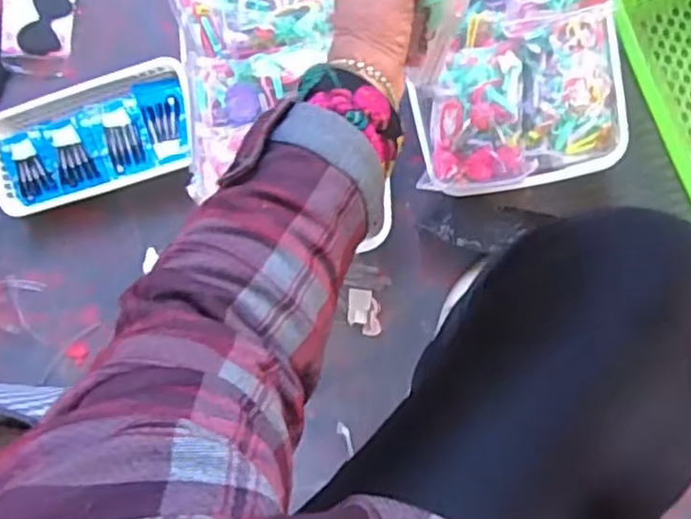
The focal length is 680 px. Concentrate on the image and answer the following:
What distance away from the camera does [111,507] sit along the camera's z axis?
20.6cm

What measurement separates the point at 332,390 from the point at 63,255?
0.393m

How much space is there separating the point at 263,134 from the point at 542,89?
0.341 metres

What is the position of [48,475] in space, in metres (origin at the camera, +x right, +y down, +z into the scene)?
(-0.092, 0.067, 0.213)

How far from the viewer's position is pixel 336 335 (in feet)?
2.550

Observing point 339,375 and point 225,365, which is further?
point 339,375

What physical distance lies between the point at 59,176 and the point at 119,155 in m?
0.085

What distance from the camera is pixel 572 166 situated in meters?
0.642

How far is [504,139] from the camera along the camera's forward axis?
0.616 m

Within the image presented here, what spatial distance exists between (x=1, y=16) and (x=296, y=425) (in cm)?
75.6

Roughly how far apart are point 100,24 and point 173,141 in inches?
7.72

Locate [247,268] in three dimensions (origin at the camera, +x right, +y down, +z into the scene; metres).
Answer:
(-0.051, 0.004, 0.352)

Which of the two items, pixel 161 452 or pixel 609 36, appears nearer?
pixel 161 452

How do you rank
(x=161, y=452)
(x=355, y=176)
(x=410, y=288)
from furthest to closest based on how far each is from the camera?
(x=410, y=288) → (x=355, y=176) → (x=161, y=452)

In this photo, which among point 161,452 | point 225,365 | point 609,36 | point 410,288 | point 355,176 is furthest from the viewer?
point 410,288

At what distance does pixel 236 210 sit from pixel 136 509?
195 mm

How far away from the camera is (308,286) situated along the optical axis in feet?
1.207

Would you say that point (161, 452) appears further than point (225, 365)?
No

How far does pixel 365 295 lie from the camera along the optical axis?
77.0 cm

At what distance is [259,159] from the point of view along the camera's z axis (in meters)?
0.383

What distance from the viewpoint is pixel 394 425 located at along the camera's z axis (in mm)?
405

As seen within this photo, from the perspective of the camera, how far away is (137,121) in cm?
78.2

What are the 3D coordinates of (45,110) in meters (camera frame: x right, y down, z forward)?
(-0.356, -0.178, 0.803)
